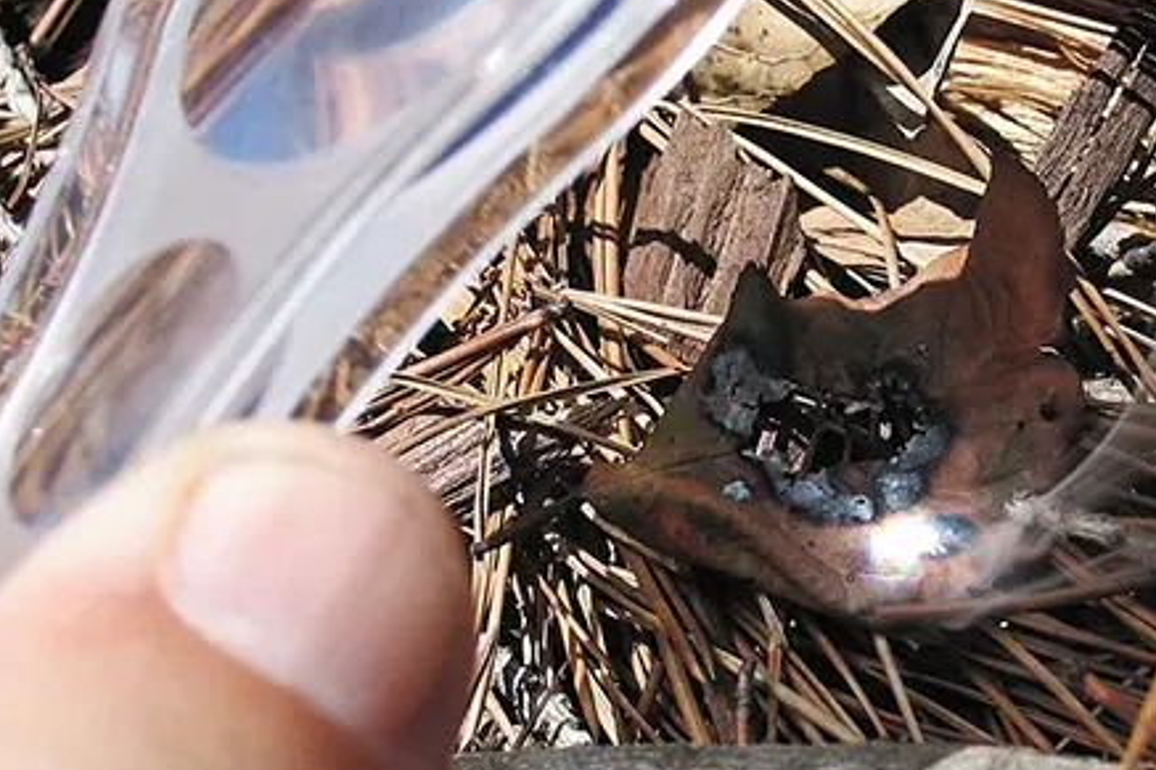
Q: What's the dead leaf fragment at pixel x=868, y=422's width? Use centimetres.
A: 4.9
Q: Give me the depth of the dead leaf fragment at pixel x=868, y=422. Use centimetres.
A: 30.5
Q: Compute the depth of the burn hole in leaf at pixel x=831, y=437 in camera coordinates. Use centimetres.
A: 30.4
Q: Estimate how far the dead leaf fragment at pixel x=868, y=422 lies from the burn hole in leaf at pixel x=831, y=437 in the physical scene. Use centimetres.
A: 0.5
